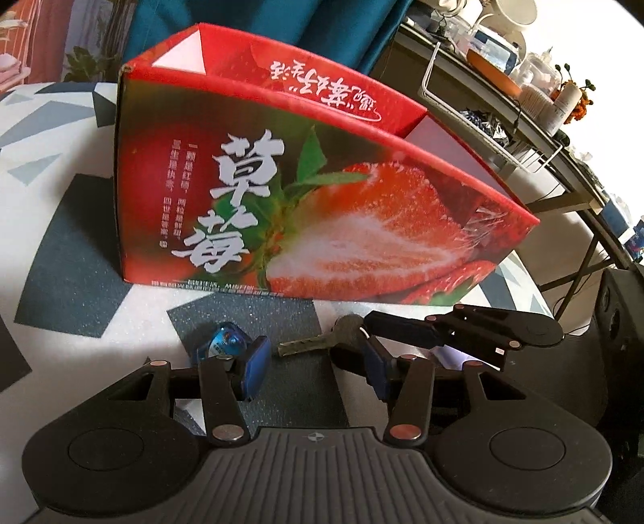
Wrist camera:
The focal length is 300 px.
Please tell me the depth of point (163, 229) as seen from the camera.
Close to 13.6 cm.
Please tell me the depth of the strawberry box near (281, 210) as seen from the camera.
Close to 14.6 cm.
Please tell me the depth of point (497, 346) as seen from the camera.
Close to 15.9 cm.
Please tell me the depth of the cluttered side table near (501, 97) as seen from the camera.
Close to 46.7 cm.
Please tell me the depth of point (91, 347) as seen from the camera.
Close to 12.7 cm.
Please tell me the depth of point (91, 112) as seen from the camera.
Close to 25.2 cm.
